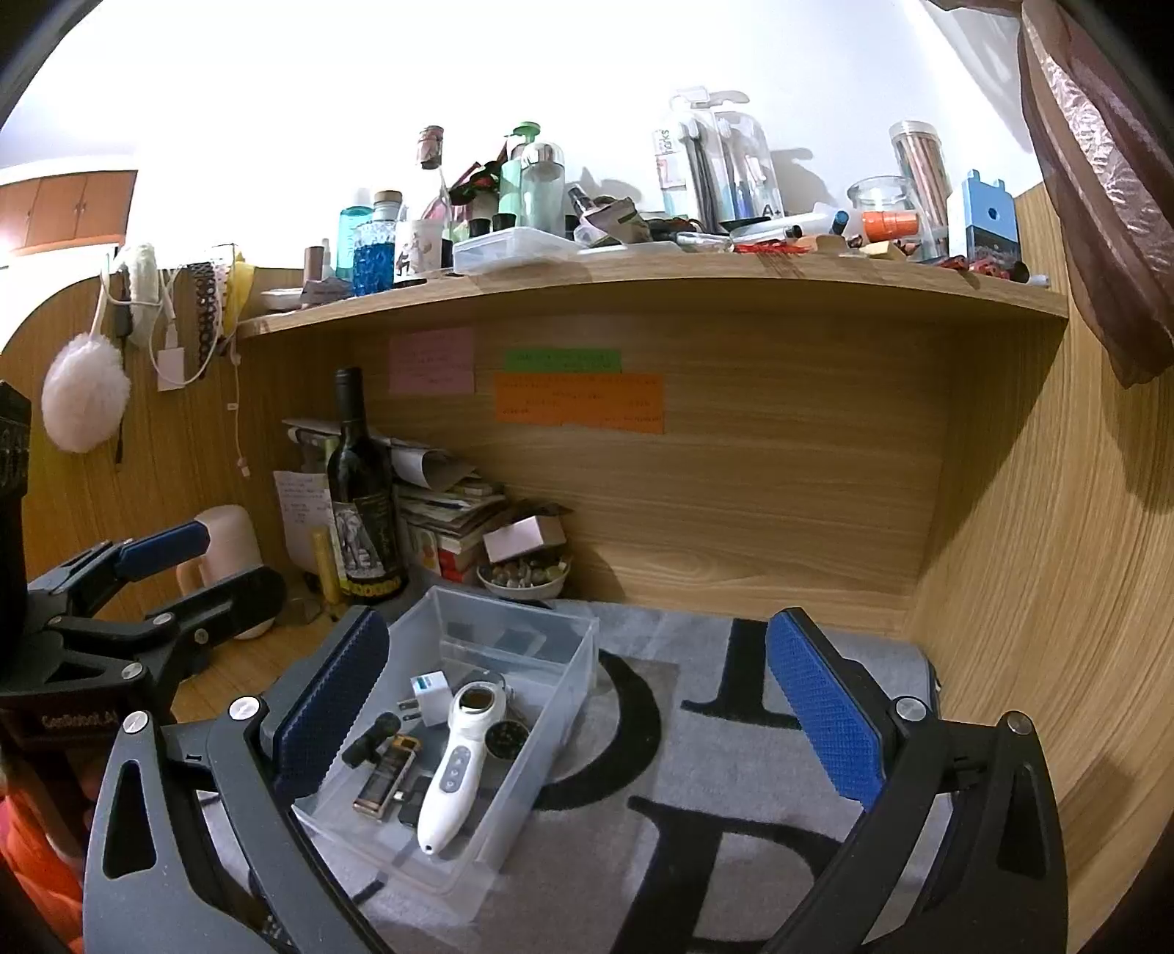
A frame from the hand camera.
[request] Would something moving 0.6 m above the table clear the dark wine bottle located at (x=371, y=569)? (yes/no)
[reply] Yes
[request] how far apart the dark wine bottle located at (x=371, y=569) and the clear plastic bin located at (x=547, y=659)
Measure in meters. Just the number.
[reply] 0.212
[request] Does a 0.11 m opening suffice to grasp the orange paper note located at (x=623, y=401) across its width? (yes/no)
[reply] Yes
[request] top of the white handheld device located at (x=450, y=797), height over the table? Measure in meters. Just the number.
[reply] 0.041
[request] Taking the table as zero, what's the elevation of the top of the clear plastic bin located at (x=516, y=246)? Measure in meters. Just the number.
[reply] 0.364
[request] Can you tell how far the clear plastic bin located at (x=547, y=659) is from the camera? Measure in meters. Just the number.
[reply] 0.390
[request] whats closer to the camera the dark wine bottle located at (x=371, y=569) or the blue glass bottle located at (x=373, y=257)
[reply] blue glass bottle
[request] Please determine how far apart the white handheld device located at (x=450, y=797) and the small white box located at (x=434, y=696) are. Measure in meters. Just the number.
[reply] 0.094
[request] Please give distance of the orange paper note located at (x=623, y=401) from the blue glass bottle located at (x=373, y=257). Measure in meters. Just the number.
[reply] 0.302
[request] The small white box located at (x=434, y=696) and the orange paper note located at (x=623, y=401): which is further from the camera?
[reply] orange paper note
